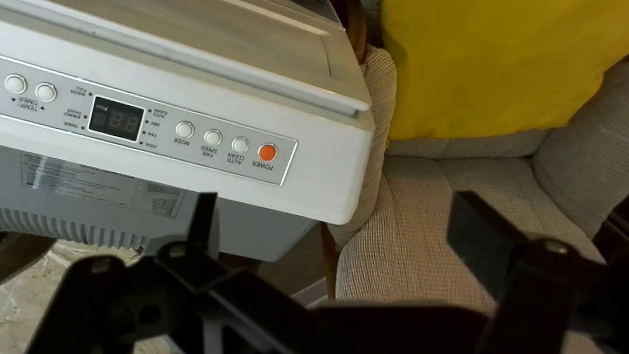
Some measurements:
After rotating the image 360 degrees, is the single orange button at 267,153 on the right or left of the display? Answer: Right.
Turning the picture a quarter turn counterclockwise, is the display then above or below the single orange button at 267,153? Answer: Below.
